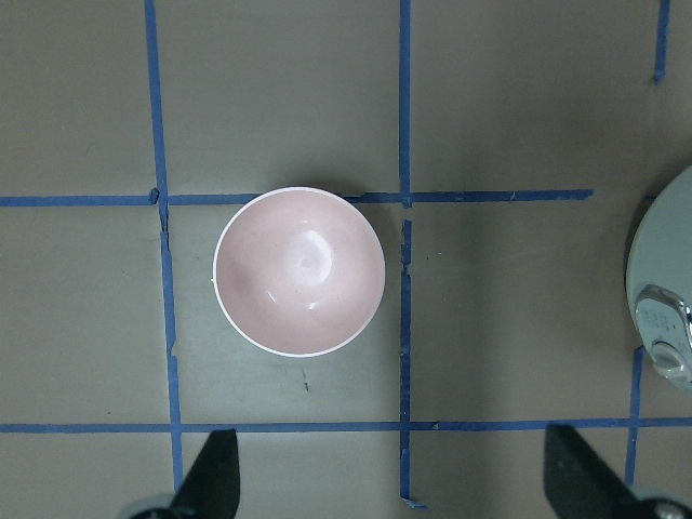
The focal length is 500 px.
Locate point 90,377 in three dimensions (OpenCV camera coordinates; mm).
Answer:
(-272, 125, 521)

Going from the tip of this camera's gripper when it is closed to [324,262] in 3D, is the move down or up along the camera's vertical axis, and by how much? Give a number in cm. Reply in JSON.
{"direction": "up", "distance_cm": 5.5}

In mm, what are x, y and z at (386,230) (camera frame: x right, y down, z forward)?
(36, -28, 499)

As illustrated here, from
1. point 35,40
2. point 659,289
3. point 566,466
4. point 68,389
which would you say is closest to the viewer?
point 566,466

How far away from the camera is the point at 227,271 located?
46.1 cm

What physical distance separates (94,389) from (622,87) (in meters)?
0.611

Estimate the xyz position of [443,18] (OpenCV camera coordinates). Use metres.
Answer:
(0.088, -0.226, 0.472)

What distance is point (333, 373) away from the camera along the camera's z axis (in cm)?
52.0

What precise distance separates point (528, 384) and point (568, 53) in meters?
0.330

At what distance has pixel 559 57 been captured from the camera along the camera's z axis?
0.476m

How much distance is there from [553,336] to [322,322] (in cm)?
23.7

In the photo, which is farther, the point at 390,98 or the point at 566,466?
the point at 390,98

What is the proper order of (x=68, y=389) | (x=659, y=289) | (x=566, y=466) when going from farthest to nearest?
(x=68, y=389) > (x=659, y=289) > (x=566, y=466)

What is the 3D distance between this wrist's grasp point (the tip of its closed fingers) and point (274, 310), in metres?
0.346

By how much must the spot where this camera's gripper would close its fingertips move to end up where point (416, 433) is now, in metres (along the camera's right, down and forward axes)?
(0.058, 0.126, 0.368)

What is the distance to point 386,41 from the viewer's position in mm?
475

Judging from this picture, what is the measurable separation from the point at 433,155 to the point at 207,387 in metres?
0.332

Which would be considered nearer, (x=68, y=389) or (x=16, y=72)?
(x=16, y=72)

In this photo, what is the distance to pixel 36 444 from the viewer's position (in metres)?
0.531

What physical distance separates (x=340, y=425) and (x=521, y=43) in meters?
0.421

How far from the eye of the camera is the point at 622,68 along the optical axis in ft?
1.566

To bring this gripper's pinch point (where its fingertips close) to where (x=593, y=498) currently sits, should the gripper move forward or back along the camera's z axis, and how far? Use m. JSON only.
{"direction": "back", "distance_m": 0.044}

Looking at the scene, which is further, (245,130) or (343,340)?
(245,130)

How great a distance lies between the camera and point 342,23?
473 millimetres

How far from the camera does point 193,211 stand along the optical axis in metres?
0.498

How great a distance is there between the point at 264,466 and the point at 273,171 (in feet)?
1.021

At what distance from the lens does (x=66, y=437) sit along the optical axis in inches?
20.86
